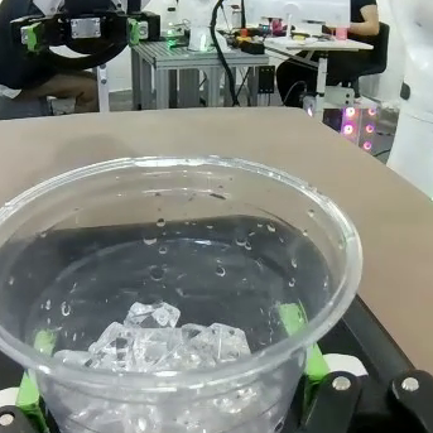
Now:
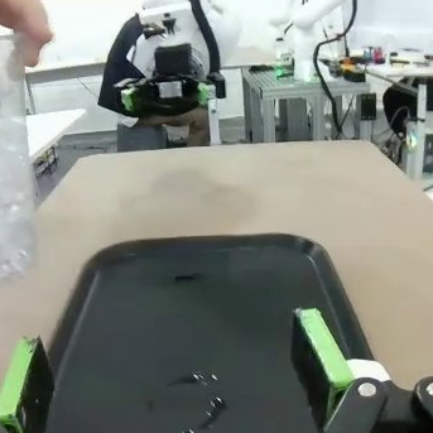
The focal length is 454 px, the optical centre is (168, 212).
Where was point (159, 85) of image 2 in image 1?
[71, 22]
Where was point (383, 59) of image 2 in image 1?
[282, 32]
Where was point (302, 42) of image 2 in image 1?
[198, 11]
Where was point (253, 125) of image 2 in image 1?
[142, 99]
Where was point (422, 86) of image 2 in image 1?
[322, 60]
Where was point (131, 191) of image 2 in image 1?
[28, 163]
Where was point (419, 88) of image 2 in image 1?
[320, 62]
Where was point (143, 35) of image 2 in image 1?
out of view
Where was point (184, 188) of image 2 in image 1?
[95, 158]
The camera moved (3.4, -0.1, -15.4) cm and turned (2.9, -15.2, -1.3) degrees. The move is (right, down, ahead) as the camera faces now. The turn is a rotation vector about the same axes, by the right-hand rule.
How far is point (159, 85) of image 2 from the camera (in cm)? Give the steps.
Same point in image 1: (71, 22)
Lens distortion: too large to triangulate
Depth by eye ≈ 61.1 cm
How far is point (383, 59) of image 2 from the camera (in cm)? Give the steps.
Same point in image 1: (282, 32)
Lens distortion: too large to triangulate
Depth by eye ≈ 228.8 cm
